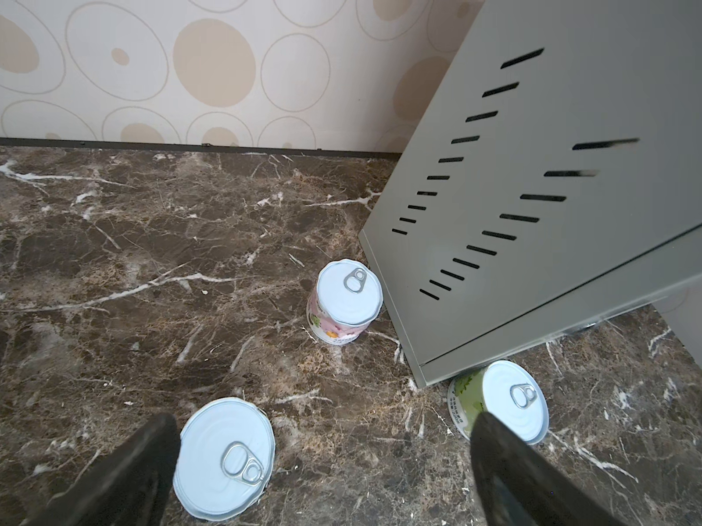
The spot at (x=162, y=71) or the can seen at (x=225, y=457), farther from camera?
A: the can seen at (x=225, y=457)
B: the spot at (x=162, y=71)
B
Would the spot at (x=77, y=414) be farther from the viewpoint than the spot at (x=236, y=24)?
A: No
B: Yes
A
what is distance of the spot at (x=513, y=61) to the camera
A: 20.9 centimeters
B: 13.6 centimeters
A
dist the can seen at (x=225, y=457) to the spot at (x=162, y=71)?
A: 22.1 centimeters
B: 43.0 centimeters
B
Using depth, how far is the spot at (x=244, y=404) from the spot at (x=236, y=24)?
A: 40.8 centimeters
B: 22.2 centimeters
A
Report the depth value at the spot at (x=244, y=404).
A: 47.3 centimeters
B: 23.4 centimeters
B
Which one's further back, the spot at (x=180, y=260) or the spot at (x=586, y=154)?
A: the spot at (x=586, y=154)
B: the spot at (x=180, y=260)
B
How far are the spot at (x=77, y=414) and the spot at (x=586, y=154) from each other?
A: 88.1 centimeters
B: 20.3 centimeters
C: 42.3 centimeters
C
